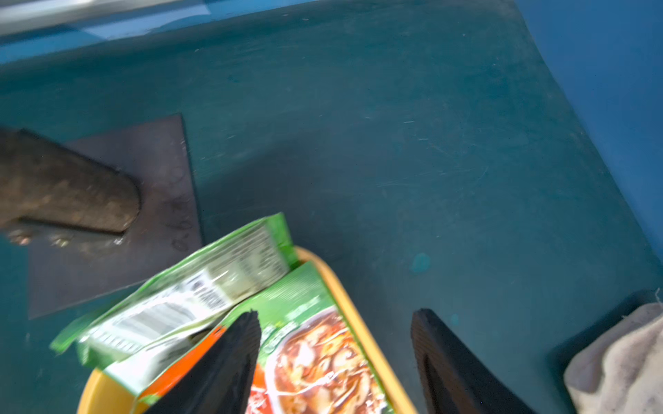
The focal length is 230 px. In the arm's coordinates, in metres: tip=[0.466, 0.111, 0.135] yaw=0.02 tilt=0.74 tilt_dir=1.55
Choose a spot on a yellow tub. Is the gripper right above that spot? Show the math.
Yellow tub: pixel (104, 398)
Where the gripper would land: (329, 302)
Gap right in the picture: about -0.130 m
Gap up in the picture: about -0.047 m
Picture right, in the arm's axes = (cos(yaw), sin(yaw)) = (cos(0.02), sin(0.02)) = (1.000, 0.020)
Picture up, in the arm's axes = (-sin(yaw), cos(yaw)) = (-0.020, 1.000)
Move = gap right * picture right + gap up * picture up = -0.130 * (1.000, 0.020) + (-0.047) * (-0.020, 1.000) = (-0.129, -0.050) m
Target = tip + move = (0.466, 0.111) + (-0.129, -0.050) = (0.337, 0.061) m
Length of the move = sqrt((-0.129)^2 + (-0.050)^2) = 0.138 m
Lined up (within 0.02 m)? 0.138 >= 0.02, so no
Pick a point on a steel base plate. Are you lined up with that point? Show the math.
Steel base plate: pixel (77, 272)
Where the gripper would land: (329, 302)
Gap right in the picture: about -0.220 m
Gap up in the picture: about 0.015 m
Picture right, in the arm's axes = (cos(yaw), sin(yaw)) = (cos(0.02), sin(0.02)) = (1.000, 0.020)
Picture up, in the arm's axes = (-sin(yaw), cos(yaw)) = (-0.020, 1.000)
Move = gap right * picture right + gap up * picture up = -0.220 * (1.000, 0.020) + 0.015 * (-0.020, 1.000) = (-0.220, 0.011) m
Target = tip + move = (0.466, 0.111) + (-0.220, 0.011) = (0.246, 0.122) m
Length of the move = sqrt((-0.220)^2 + 0.011^2) = 0.220 m
Lined up (within 0.02 m)? 0.220 >= 0.02, so no
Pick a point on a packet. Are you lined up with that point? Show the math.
Packet: pixel (130, 338)
Where the gripper would land: (329, 302)
Gap right in the picture: about -0.111 m
Gap up in the picture: about -0.015 m
Picture right, in the arm's axes = (cos(yaw), sin(yaw)) = (cos(0.02), sin(0.02)) = (1.000, 0.020)
Picture up, in the arm's axes = (-sin(yaw), cos(yaw)) = (-0.020, 1.000)
Move = gap right * picture right + gap up * picture up = -0.111 * (1.000, 0.020) + (-0.015) * (-0.020, 1.000) = (-0.111, -0.017) m
Target = tip + move = (0.466, 0.111) + (-0.111, -0.017) = (0.355, 0.094) m
Length of the move = sqrt((-0.111)^2 + (-0.017)^2) = 0.112 m
Lined up (within 0.02 m)? 0.112 >= 0.02, so no
